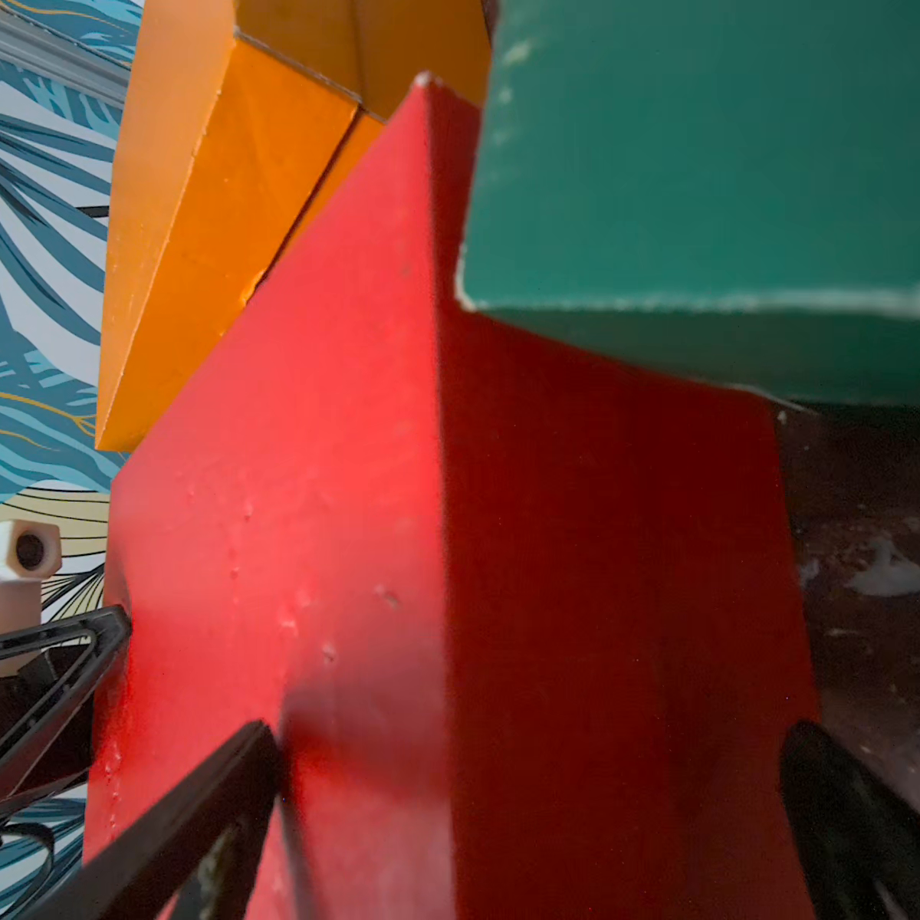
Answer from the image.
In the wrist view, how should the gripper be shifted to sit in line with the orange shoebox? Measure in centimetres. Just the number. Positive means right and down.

[-8.5, -11.2]

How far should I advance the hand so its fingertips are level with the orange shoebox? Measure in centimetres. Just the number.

13.3

